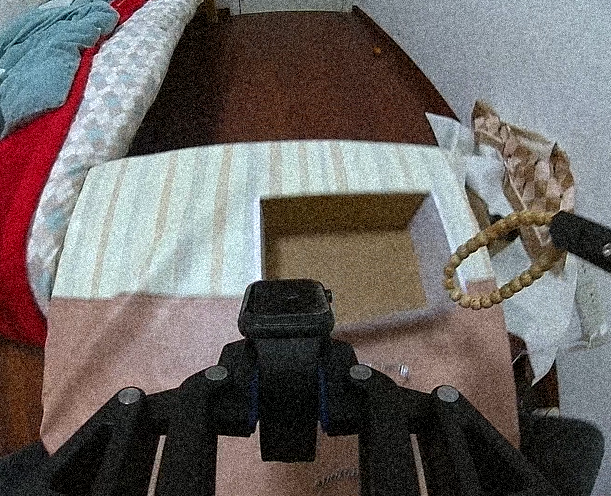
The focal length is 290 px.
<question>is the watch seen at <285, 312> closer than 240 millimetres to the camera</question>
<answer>Yes</answer>
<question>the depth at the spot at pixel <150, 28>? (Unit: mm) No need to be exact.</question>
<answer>Roughly 552 millimetres</answer>
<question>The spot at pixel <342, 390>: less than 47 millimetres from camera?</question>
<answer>No</answer>
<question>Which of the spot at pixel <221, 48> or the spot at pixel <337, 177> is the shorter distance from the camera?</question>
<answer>The spot at pixel <337, 177></answer>
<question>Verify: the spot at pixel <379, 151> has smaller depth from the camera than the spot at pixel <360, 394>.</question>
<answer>No</answer>
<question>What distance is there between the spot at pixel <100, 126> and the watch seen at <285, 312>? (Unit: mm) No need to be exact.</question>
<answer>Roughly 501 millimetres</answer>
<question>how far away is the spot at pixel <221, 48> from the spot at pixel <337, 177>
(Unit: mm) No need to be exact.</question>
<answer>Roughly 1508 millimetres</answer>
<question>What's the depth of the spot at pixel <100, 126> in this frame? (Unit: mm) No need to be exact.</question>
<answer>Roughly 373 millimetres</answer>
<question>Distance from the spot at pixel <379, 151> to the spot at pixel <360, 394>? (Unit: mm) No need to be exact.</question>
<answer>Roughly 370 millimetres</answer>
